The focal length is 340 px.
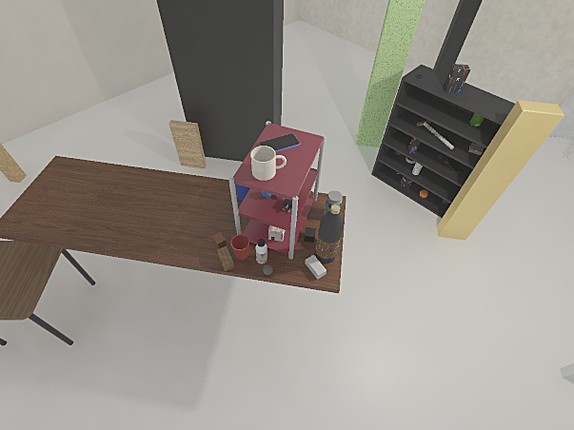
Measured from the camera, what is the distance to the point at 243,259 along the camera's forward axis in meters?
1.386

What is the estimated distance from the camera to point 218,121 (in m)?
2.640

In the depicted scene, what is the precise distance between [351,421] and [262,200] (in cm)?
129.0

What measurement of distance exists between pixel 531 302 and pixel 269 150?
6.963 ft

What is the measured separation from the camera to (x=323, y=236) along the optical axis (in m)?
1.254

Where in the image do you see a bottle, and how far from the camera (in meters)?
[329,235], 1.229 meters

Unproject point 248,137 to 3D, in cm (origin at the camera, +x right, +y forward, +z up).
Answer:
(-30.8, 271.8, 62.8)

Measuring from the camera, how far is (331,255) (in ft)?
4.405

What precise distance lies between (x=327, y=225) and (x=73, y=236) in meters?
1.085

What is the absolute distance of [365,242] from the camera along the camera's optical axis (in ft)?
8.077

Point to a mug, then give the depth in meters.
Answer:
[265,168], 1.109 meters

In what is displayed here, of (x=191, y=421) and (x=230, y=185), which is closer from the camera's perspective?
(x=230, y=185)

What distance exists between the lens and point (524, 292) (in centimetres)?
225.0

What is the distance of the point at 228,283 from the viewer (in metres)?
2.224

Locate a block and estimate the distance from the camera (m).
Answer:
[226, 258], 1.327 m

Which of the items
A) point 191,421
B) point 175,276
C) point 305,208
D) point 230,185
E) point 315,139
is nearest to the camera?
point 230,185

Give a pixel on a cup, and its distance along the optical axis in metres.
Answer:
(240,244), 1.390 metres

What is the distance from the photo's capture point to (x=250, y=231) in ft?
4.783

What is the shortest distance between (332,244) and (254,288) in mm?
1072

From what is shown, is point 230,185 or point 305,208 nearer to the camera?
point 230,185

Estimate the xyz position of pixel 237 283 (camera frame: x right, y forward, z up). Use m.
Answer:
(-0.327, 2.225, -0.456)
